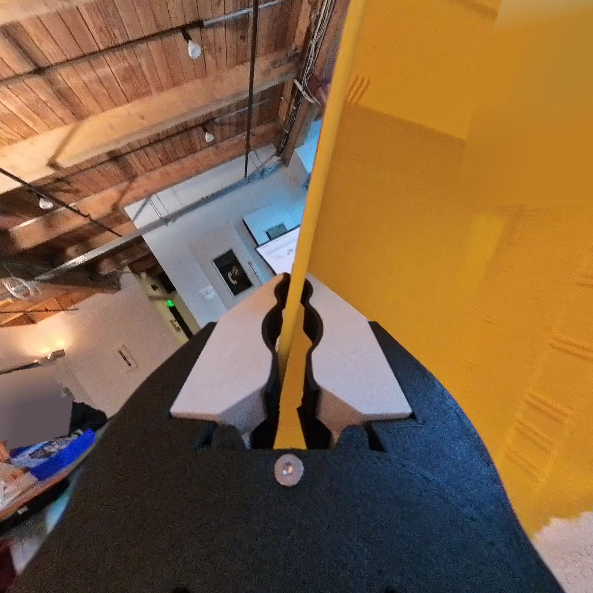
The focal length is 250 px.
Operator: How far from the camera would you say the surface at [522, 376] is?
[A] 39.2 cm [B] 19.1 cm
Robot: [B]
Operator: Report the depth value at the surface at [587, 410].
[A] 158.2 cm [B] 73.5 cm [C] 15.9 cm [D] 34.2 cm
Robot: [C]
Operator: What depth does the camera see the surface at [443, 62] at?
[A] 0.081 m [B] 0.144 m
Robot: [B]
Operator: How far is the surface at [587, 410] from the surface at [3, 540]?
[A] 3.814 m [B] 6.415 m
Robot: [A]
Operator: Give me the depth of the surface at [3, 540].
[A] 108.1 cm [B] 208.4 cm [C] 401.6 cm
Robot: [B]
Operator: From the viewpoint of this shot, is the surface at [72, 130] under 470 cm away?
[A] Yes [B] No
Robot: [A]
